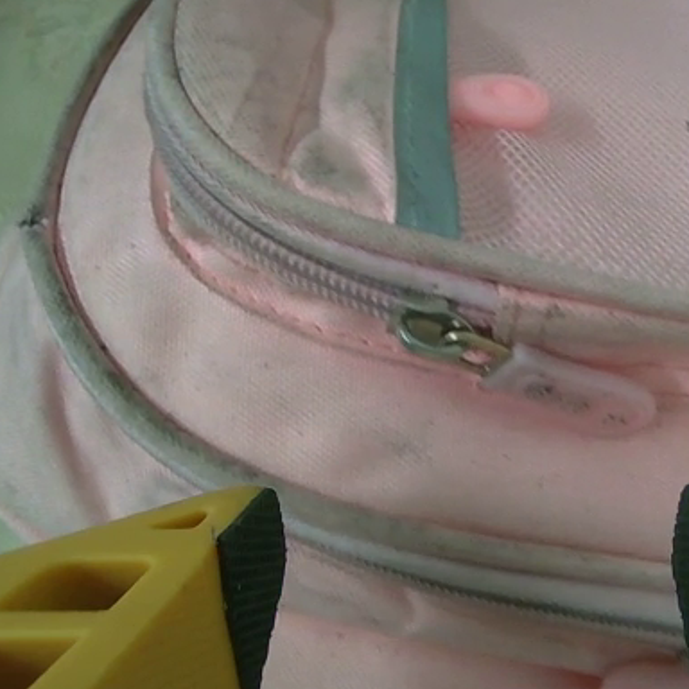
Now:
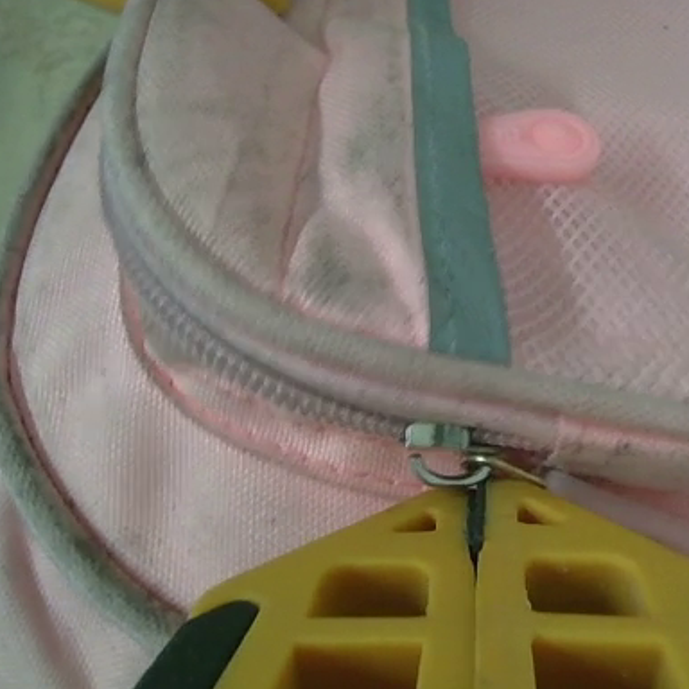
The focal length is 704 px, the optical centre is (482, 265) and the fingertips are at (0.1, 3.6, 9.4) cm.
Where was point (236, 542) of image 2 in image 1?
[235, 382]
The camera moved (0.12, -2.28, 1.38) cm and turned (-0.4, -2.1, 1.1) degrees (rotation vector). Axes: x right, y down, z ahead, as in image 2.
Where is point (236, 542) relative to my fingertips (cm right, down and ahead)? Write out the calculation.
Same point in image 1: (235, 382)
Lens distortion: small
Without the rotation = (235, 382) rotated by (0.4, 2.1, -1.1) degrees = (266, 380)
Parallax in y = 380 - 542 = -162 px
Pixels from centre = 380 - 265 = 115 px
Depth = (focal length * move down - pixels from centre * move ahead) / parallax = (704 * (-2.28) - 115 * 1.38) / (-162) = (-1605.12 - 158.7) / (-162) = -1763.82 / (-162) = 10.9 cm
Right of the camera = (x - centre x) * depth / focal length = (236 - 482) * 10.9 / 704 = -3.8 cm
Down from the camera = (y - centre y) * depth / focal length = (542 - 265) * 10.9 / 704 = 4.3 cm
From the fingertips = (right, down, depth) - fingertips = (-3.8, 4.3, 10.9) - (0.1, 3.6, 9.4) = (-3.9, 0.7, 1.5) cm
Is that point where the fingertips would close? maybe
